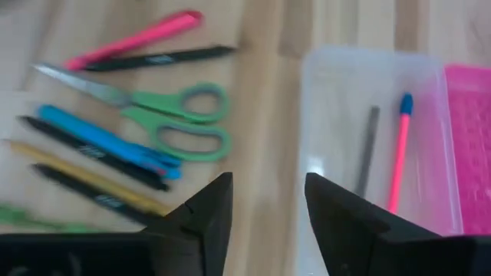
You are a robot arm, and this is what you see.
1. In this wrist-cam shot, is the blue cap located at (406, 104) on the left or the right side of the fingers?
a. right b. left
a.
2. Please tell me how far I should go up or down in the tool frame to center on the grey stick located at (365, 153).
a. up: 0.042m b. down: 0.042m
b.
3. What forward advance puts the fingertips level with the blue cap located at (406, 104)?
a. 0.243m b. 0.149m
b.
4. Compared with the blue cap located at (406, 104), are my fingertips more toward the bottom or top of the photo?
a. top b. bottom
b.
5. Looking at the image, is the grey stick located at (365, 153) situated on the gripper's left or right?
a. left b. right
b.
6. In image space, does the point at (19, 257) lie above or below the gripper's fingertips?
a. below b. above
a.
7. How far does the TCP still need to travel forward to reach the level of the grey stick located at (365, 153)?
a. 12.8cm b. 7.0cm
a.
